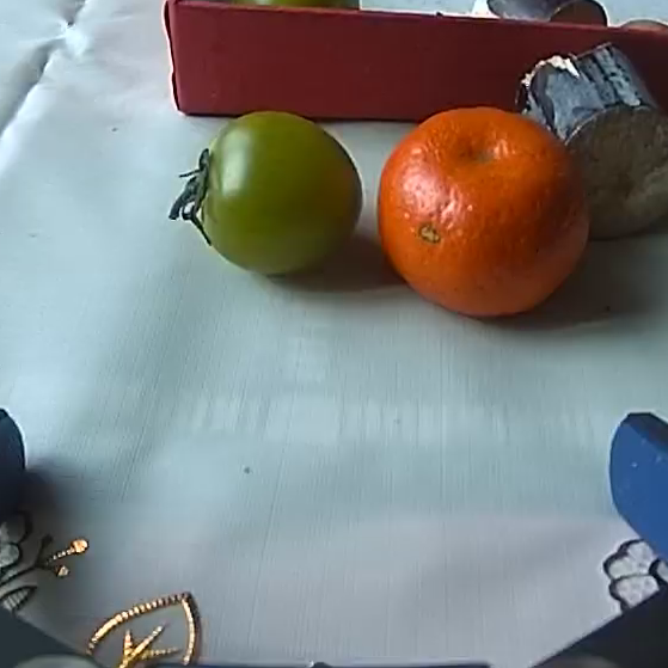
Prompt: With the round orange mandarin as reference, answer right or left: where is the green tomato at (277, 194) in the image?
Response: Left

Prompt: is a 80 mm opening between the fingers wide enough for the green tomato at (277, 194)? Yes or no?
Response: Yes

